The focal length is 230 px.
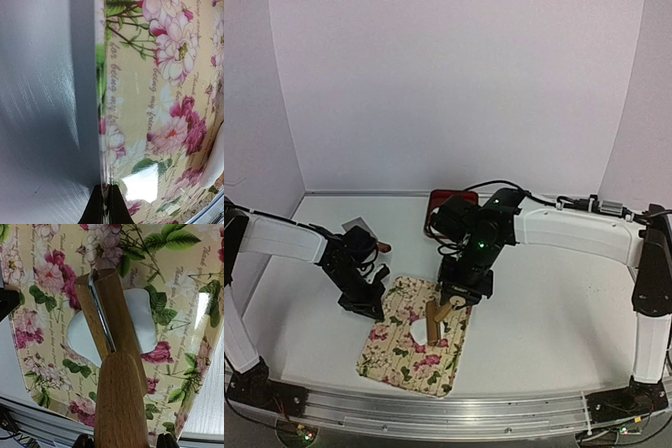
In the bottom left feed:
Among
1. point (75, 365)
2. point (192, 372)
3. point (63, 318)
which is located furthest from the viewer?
point (75, 365)

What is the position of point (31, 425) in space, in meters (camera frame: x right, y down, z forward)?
(-0.147, 0.160, 0.368)

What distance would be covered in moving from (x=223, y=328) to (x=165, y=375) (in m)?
0.072

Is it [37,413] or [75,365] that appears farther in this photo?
[37,413]

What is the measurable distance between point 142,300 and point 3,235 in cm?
15.7

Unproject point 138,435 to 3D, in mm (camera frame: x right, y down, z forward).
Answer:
(10, 40, 83)

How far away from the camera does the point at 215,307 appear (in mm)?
158

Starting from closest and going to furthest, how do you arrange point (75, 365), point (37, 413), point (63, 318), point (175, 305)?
point (175, 305)
point (63, 318)
point (75, 365)
point (37, 413)

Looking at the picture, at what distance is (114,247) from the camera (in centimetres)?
16.5

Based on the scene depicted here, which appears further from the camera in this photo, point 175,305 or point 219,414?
point 219,414

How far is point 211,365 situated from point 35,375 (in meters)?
0.219

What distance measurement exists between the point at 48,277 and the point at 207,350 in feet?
0.510

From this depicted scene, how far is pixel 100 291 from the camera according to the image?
0.129 metres

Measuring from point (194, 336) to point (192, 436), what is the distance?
0.470 ft

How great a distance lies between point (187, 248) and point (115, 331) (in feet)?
0.255

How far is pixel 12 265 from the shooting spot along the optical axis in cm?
20.8

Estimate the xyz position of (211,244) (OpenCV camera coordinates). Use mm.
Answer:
(68, -63, 137)

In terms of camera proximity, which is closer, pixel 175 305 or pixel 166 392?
pixel 175 305

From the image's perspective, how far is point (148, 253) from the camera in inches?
6.19

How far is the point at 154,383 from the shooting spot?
0.218 metres

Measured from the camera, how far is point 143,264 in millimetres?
163

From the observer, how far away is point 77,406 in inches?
11.40

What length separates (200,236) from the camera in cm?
13.7
